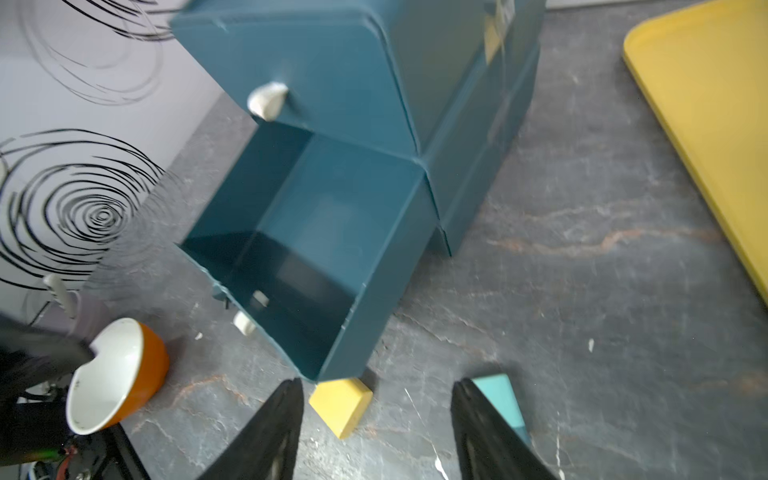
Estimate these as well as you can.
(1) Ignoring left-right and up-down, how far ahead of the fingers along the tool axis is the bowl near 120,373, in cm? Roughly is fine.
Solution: 18 cm
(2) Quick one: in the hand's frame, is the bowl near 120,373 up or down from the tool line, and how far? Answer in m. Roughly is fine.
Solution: 0.22 m down
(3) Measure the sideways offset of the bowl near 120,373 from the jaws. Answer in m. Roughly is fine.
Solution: 0.34 m left
